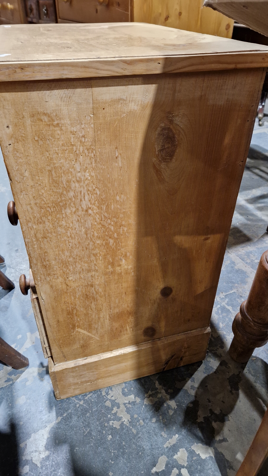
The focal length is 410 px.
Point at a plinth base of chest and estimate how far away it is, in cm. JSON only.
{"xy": [127, 363], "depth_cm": 107.4}
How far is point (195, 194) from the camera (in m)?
0.85
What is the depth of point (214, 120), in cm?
77.4
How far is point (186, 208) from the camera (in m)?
0.86
